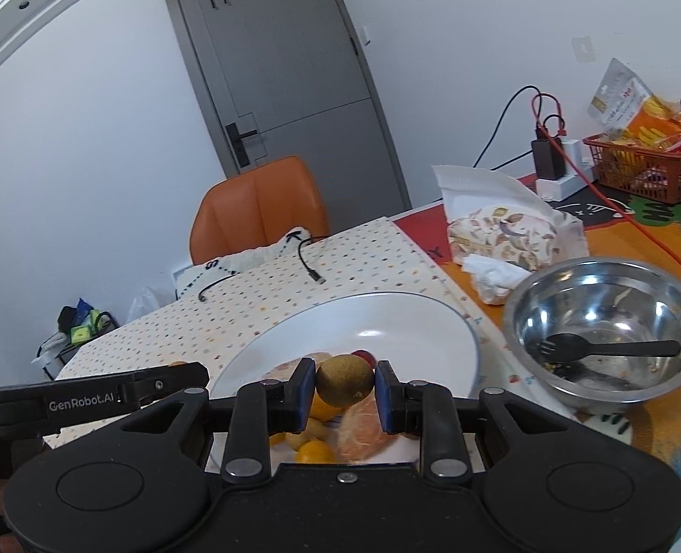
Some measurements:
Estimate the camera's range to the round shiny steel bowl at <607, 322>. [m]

0.200 metres.

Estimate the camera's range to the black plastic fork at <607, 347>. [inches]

7.3 inches.

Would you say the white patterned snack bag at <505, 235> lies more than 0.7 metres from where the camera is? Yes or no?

No.

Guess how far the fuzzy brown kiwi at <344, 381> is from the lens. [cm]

12.7 centimetres.

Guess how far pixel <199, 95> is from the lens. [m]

1.491 metres.

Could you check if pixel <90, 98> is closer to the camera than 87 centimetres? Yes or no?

No.

